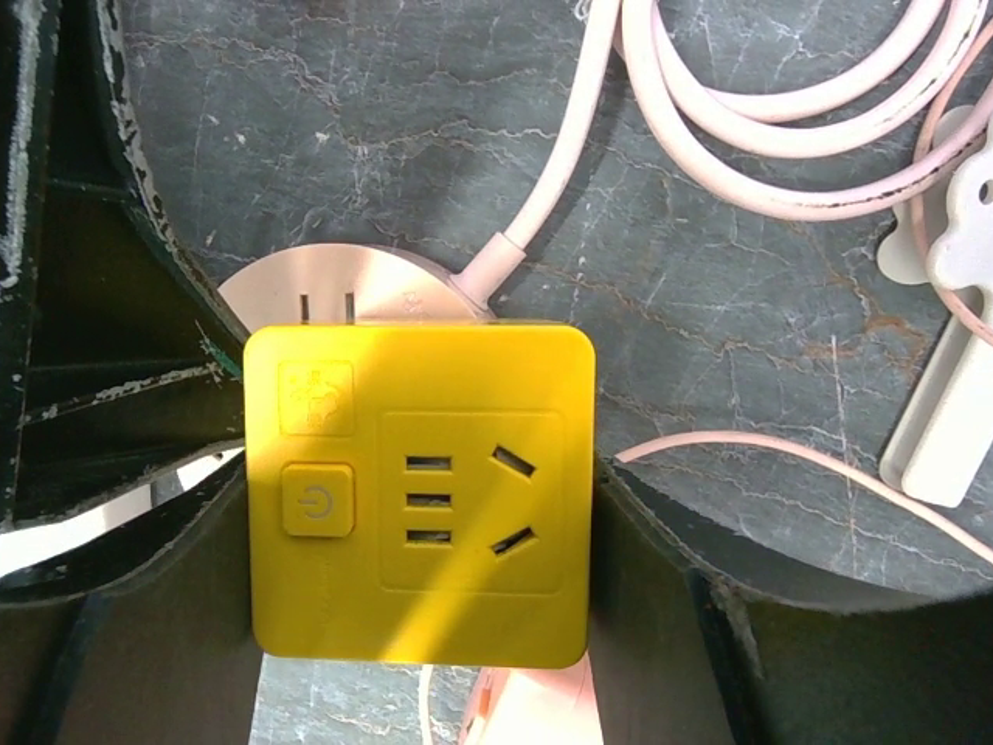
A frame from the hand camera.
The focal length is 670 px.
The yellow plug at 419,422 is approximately 57 millimeters in width.
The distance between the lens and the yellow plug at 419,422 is 111 millimeters.
